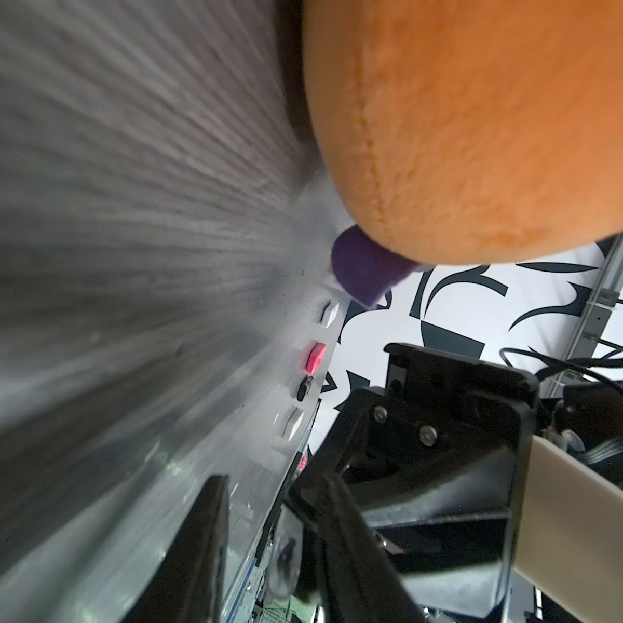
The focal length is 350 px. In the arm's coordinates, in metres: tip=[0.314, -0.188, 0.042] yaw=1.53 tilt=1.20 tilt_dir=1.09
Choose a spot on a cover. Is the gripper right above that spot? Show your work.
Cover: at (283, 556)
Going straight down, the gripper lands at: (180, 454)
Error right in the image ≈ -0.009 m (measured parallel to the ground, though from here the point appears right of the landing spot)
Error up in the image ≈ -0.014 m
Image right, in the arm's axes = (cos(yaw), sin(yaw)) = (cos(1.53), sin(1.53)) = (0.041, 0.999)
Image up, in the arm's axes = (-sin(yaw), cos(yaw)) = (-0.999, 0.041)
Move = error right × image right + error up × image up = -0.009 × (0.041, 0.999) + (-0.014) × (-0.999, 0.041) = (0.014, -0.010) m
New position = tip + move = (0.314, -0.188) + (0.014, -0.010) = (0.328, -0.198) m
Distance to move = √(0.014² + (-0.010)²) = 0.017 m
Lined up (within 0.02 m)? 0.017 < 0.02, so yes
